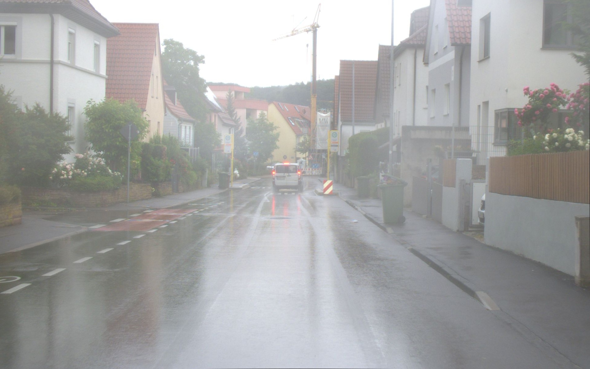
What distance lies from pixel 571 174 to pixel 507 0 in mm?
16780

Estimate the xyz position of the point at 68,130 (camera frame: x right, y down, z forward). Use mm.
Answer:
(-7855, -1753, 36917)

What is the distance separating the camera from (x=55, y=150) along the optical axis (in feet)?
119

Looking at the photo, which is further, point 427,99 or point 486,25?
point 427,99

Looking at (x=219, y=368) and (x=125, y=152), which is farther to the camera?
(x=125, y=152)

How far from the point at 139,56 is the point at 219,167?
40.8ft

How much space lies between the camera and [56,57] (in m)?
38.5

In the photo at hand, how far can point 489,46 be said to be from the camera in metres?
33.2

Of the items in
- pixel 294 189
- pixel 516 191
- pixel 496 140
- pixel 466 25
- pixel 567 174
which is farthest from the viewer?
pixel 294 189

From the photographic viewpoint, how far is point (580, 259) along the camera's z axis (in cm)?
1365

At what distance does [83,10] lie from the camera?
3838 centimetres

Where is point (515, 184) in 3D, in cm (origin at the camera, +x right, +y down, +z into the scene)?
(380, 6, 1797)

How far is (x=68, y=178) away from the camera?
1414 inches

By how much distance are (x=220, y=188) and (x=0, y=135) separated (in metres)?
49.8

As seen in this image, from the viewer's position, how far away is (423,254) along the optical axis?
61.6 feet

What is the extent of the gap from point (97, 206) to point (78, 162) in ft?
15.7

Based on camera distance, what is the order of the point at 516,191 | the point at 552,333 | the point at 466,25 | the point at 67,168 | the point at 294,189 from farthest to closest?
the point at 294,189, the point at 466,25, the point at 67,168, the point at 516,191, the point at 552,333

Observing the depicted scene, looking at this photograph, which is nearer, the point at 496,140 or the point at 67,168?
the point at 496,140

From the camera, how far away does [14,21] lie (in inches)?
1513

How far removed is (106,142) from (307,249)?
725 inches

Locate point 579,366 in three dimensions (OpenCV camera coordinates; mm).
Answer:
(2252, 1451, 8275)

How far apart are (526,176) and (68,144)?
2250cm

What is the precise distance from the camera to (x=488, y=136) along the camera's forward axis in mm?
33262
